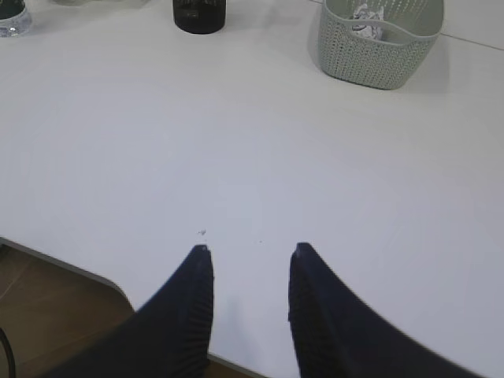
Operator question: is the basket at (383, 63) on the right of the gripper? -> yes
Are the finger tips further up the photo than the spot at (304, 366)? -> Yes.
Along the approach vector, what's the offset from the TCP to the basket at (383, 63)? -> About 41cm.
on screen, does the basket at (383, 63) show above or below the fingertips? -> Above.
